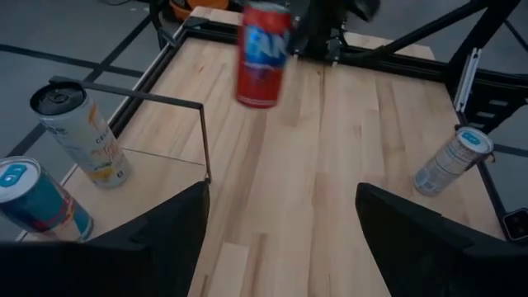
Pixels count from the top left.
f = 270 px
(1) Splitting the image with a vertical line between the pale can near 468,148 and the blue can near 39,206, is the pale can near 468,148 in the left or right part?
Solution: Right.
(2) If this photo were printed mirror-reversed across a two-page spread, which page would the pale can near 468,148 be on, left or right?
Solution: Left.
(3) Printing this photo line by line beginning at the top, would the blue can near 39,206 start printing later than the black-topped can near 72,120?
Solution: Yes.
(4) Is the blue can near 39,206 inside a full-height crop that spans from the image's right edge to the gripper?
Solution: No.
